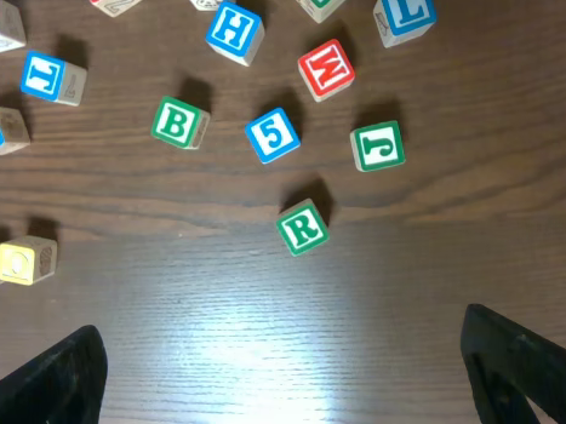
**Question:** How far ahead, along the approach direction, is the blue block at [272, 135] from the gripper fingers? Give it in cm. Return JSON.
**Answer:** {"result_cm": 19.9}

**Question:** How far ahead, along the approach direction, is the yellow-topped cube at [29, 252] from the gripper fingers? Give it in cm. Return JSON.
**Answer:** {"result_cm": 18.9}

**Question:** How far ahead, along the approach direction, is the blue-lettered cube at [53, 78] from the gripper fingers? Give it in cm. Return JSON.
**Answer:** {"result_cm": 22.4}

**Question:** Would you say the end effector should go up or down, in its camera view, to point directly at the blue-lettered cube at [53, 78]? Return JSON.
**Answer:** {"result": "up"}

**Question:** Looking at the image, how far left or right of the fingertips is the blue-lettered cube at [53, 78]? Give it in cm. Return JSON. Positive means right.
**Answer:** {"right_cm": -15.9}

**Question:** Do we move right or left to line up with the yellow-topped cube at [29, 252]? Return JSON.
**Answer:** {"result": "left"}

